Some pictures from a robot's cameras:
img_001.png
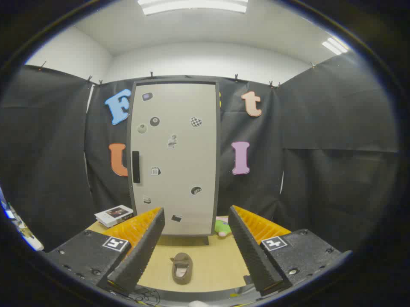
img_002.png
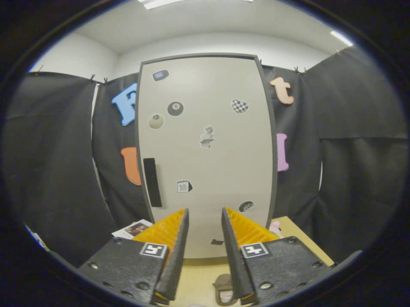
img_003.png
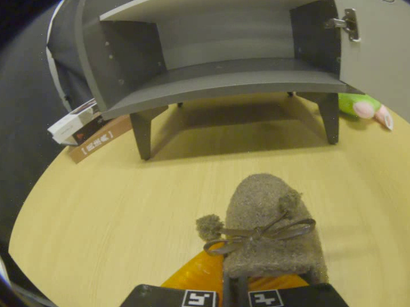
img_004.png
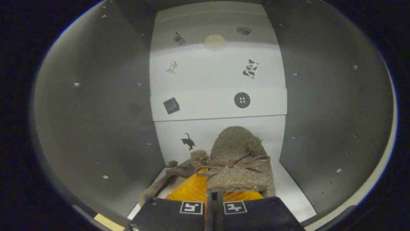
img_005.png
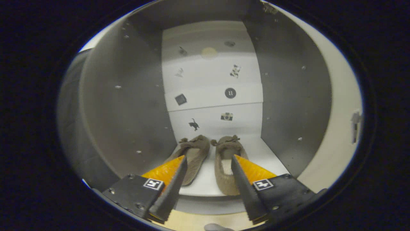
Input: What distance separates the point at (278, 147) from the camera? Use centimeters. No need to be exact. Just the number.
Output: 25
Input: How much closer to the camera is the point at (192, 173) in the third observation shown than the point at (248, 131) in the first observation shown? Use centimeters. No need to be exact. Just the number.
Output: 88
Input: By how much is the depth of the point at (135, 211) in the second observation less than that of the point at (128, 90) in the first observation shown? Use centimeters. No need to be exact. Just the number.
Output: 19
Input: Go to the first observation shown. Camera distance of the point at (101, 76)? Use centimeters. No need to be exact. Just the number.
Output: 98
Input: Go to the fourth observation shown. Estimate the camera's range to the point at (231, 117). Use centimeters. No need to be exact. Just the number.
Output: 29
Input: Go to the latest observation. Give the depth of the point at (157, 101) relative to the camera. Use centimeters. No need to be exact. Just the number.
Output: 30
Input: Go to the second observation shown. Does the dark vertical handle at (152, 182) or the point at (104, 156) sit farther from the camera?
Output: point at (104, 156)
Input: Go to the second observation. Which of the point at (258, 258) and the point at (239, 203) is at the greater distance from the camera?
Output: point at (239, 203)
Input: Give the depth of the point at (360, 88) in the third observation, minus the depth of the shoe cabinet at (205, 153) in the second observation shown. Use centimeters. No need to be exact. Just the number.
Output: -17
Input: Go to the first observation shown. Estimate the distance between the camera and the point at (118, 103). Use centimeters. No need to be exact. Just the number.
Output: 99
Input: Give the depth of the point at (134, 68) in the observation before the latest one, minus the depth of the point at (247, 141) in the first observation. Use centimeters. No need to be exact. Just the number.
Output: -91
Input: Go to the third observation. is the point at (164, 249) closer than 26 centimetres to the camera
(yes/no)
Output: yes
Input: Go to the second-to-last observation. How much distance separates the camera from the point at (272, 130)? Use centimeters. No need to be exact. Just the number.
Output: 28
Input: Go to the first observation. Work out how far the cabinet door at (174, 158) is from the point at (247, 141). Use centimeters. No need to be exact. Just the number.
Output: 77
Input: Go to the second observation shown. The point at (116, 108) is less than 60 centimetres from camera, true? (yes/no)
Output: no
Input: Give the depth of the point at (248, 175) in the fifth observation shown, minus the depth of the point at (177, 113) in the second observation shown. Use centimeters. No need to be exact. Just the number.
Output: -21
